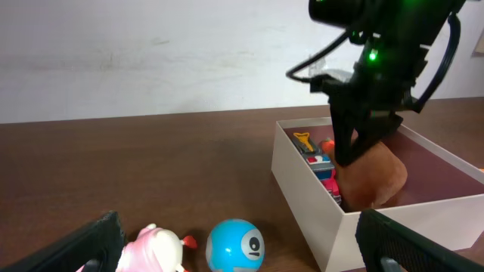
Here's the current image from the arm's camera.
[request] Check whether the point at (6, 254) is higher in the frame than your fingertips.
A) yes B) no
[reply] B
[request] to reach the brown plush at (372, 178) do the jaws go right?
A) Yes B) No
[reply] A
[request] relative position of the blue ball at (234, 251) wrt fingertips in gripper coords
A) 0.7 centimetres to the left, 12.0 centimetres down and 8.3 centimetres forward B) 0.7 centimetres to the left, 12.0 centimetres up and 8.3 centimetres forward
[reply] A
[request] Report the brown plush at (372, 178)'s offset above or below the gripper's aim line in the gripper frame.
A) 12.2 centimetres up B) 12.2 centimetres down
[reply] B
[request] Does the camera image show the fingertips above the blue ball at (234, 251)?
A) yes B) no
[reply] A
